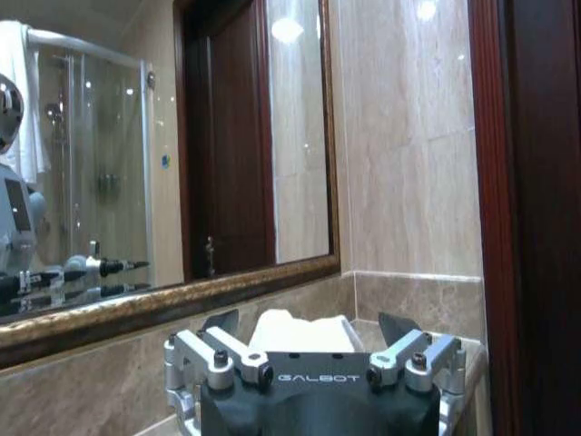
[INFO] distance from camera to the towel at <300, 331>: 54 cm
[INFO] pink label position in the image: no pink label visible
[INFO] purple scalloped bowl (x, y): not in view
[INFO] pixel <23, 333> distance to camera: 38 cm
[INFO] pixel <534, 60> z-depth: 75 cm
